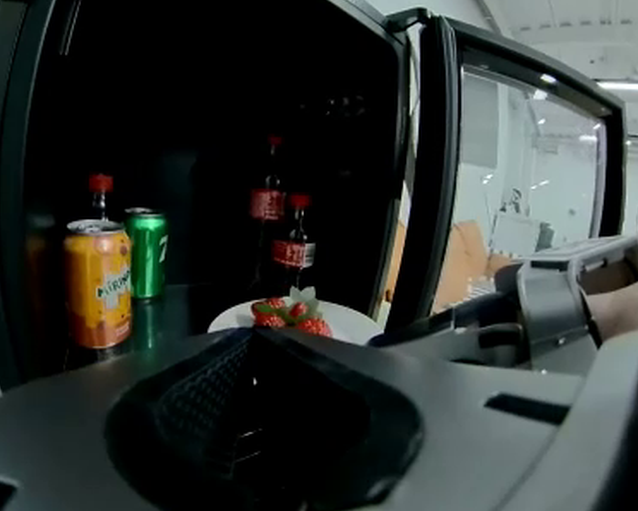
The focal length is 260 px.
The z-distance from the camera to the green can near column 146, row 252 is 27.0cm.
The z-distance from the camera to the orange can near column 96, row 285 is 16.5cm.
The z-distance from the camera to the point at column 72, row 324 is 16.4cm.
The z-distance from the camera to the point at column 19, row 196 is 7.1cm.
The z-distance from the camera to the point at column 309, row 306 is 23.9cm.
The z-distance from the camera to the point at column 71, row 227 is 15.0cm.
